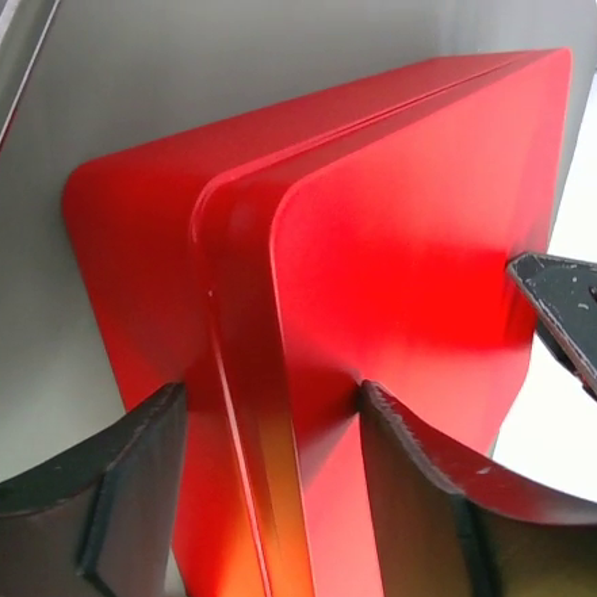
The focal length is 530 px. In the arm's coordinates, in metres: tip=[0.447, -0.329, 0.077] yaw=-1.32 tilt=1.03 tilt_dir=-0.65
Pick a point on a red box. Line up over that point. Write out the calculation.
Red box: pixel (298, 249)
Where the gripper would land: (271, 393)
Error right in the image ≈ -0.017 m (as if seen from straight overhead; perspective puts the point's pixel right of the landing spot)
Error up in the image ≈ 0.045 m
Image right, in the arm's axes = (cos(yaw), sin(yaw)) = (cos(-1.32), sin(-1.32)) = (0.248, -0.969)
Image up, in the arm's axes = (-sin(yaw), cos(yaw)) = (0.969, 0.248)
Move = error right · image right + error up · image up = -0.017 · (0.248, -0.969) + 0.045 · (0.969, 0.248) = (0.039, 0.028) m
Goal = tip + move = (0.447, -0.329) + (0.039, 0.028) = (0.486, -0.301) m
Length of the move = √(0.039² + 0.028²) = 0.048 m
Already lined up (within 0.02 m)? 0.048 ≥ 0.02, so no
